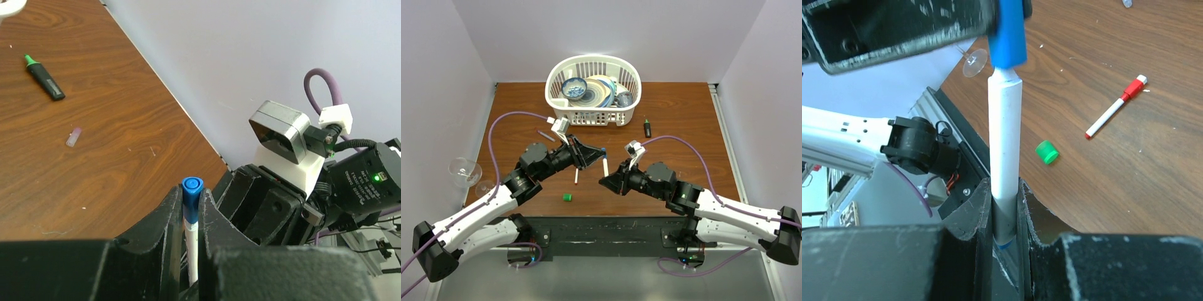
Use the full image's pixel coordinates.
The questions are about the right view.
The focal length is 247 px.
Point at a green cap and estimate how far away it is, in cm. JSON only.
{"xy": [1047, 152], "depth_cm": 38.0}
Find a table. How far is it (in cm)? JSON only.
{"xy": [1153, 188], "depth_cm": 29.3}
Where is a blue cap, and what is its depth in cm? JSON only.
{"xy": [1007, 37], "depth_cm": 7.6}
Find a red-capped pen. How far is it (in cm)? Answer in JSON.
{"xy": [1115, 108], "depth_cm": 34.7}
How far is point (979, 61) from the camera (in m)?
0.597
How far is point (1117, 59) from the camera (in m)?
0.379
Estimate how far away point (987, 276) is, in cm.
8.6
